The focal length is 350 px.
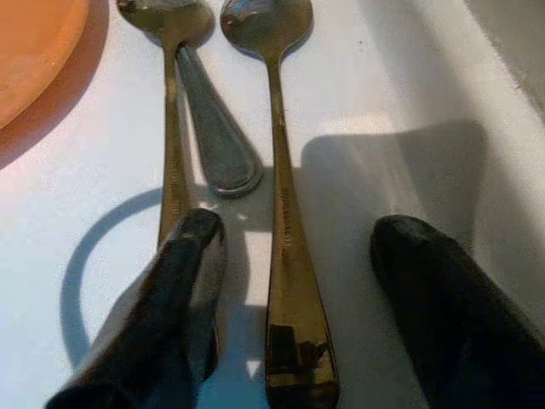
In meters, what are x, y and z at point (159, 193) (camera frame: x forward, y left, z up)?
(0.115, 0.037, 0.002)

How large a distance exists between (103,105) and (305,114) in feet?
0.262

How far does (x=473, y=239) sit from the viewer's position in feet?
0.306

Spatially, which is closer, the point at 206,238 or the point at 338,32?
the point at 206,238

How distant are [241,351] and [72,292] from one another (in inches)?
2.11

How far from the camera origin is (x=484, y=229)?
9.2cm

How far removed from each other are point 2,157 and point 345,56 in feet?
0.445

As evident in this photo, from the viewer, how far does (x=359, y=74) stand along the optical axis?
5.21 inches

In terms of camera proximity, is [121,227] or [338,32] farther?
[338,32]

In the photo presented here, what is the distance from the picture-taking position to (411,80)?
118 millimetres

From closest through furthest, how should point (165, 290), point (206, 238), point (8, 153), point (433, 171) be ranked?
1. point (165, 290)
2. point (206, 238)
3. point (433, 171)
4. point (8, 153)

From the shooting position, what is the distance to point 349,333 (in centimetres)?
9.2

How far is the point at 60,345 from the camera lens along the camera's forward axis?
0.312 feet

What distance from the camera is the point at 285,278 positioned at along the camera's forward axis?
0.096 m

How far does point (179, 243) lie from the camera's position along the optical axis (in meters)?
0.079

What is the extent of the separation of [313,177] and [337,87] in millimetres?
41

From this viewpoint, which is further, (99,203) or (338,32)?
(338,32)

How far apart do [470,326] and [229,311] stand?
60mm

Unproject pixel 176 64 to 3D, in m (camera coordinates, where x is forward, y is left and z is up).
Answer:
(0.140, 0.039, 0.056)

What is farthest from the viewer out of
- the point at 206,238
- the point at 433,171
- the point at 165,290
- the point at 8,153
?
the point at 8,153

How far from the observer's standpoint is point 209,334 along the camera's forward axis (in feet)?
0.265

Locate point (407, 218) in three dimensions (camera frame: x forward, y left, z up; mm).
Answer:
(98, -39, -5)

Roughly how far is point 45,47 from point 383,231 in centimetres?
14.4
